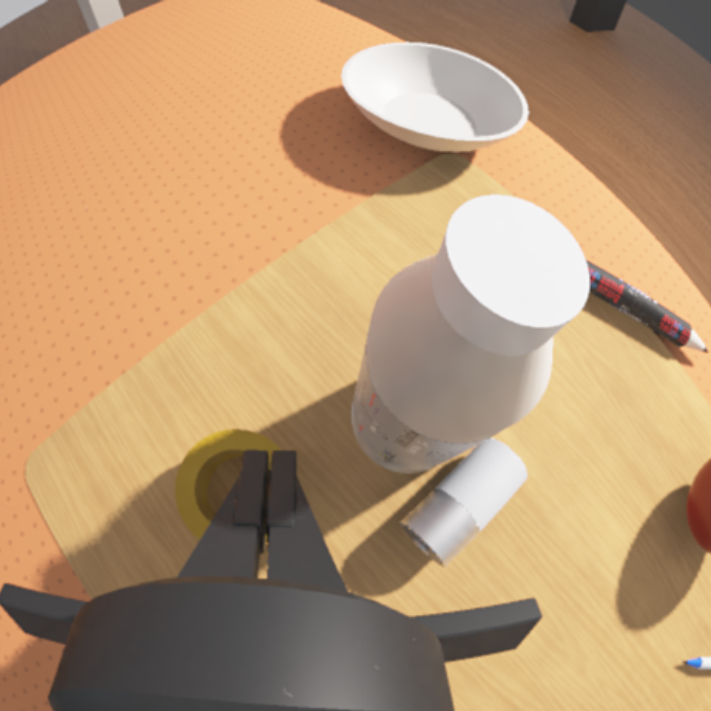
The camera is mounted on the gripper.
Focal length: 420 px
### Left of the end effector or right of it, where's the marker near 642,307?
right

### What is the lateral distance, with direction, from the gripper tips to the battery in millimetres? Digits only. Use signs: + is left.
-70

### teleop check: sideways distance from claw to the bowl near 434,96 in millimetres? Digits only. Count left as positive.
-108

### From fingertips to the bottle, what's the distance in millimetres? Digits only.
74

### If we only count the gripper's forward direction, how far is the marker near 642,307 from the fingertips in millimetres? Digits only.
77

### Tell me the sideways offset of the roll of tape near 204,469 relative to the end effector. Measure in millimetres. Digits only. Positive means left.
+30

